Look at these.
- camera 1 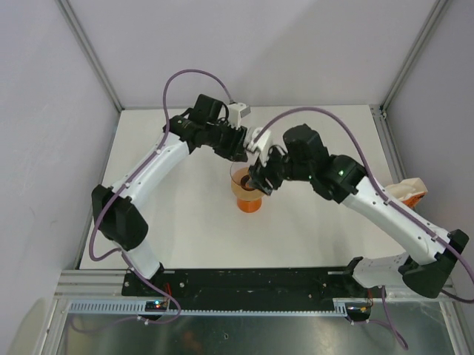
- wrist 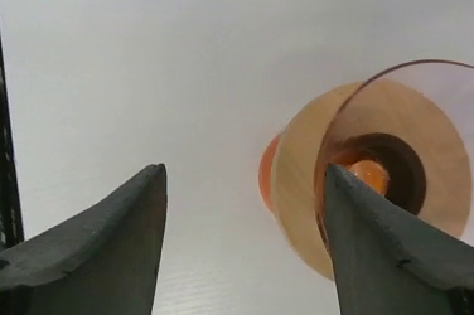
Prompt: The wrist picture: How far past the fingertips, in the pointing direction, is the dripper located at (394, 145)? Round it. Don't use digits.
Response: nine centimetres

